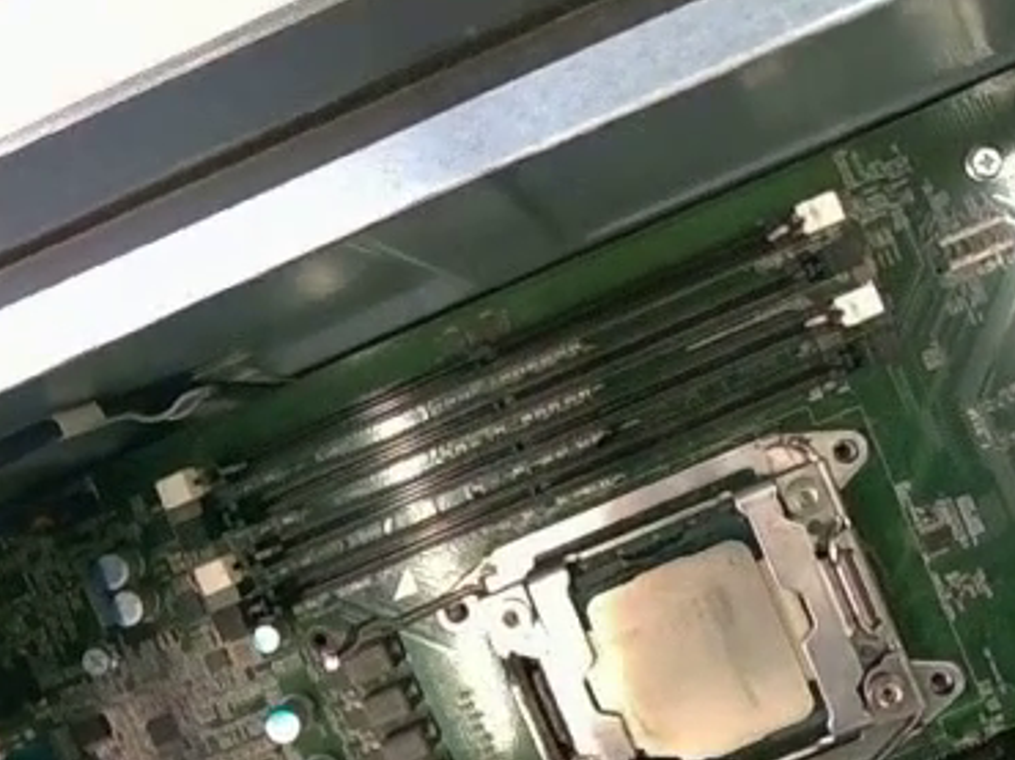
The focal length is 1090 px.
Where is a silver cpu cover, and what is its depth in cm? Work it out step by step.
Pixel: (698, 615)
Edges: (527, 716), (870, 576)
Apparent span = sqrt((870 - 527)**2 + (716 - 576)**2) = 370 px
Physical span ~ 8.2 cm
Depth = focal length * physical span / apparent span = 1090 * 8.2 / 370 = 24.2 cm
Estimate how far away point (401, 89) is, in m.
0.094
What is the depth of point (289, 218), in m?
0.095
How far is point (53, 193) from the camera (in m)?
0.095
